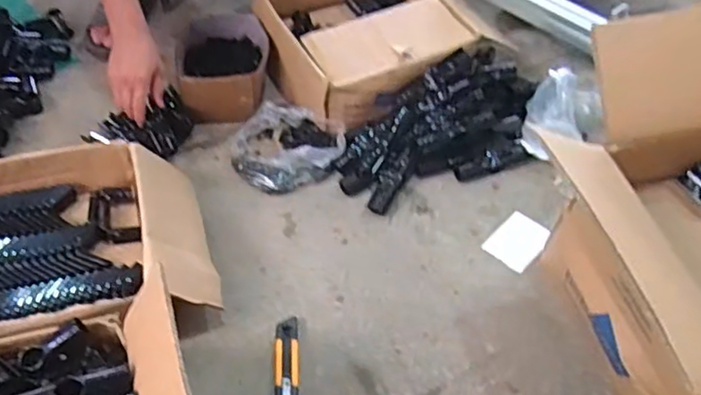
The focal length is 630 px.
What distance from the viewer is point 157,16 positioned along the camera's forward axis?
1309 mm

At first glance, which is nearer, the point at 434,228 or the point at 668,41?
the point at 668,41

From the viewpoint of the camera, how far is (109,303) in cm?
74.6

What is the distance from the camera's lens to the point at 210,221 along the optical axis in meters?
0.992

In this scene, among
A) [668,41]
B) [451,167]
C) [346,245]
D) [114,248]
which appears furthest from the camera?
[451,167]

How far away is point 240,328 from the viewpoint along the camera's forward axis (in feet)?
2.906

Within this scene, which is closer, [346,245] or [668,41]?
[668,41]

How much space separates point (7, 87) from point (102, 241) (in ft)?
1.489

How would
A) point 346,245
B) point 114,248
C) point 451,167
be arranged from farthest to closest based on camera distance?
point 451,167 > point 346,245 > point 114,248

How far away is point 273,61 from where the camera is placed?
3.859 ft

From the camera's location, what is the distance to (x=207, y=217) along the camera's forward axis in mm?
997

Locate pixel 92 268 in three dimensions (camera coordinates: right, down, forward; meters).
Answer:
(-0.362, 0.099, 0.839)

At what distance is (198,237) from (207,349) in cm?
16.0

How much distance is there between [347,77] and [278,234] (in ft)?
0.923

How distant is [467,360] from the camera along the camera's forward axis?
0.888 meters

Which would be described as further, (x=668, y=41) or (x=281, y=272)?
(x=281, y=272)

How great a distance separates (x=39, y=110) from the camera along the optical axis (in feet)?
3.703

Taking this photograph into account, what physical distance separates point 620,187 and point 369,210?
0.408 m

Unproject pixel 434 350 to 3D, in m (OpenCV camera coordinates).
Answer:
(0.110, 0.211, 0.892)

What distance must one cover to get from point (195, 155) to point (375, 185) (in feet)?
1.042

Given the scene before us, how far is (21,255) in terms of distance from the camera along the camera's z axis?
84.4 cm

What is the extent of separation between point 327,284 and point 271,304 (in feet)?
0.296

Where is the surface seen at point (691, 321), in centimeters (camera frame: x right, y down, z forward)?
(29.0, 10.9, 60.6)
